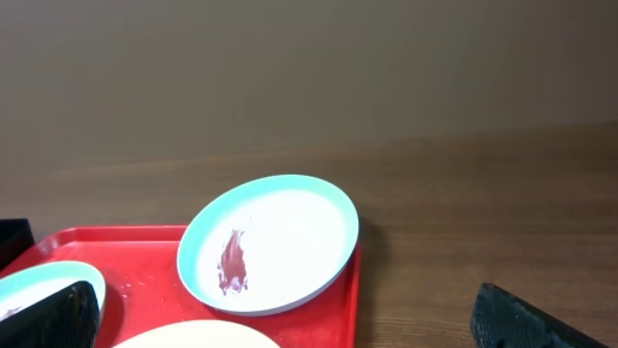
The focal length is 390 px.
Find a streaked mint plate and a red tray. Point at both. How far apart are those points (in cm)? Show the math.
Streaked mint plate: pixel (268, 241), depth ≈ 40.0 cm
Red tray: pixel (129, 251), depth ≈ 45.3 cm
Difference in the image plane ≈ 16.7 cm
Depth difference = 45.3 - 40.0 = 5.3 cm
Distance = √(difference in the image plane² + depth difference²) = √(16.7² + 5.3²) = 17.5 cm
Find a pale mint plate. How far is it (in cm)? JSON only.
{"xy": [25, 287], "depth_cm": 41.4}
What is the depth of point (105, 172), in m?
0.704
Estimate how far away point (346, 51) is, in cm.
57.0
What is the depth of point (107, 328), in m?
0.348
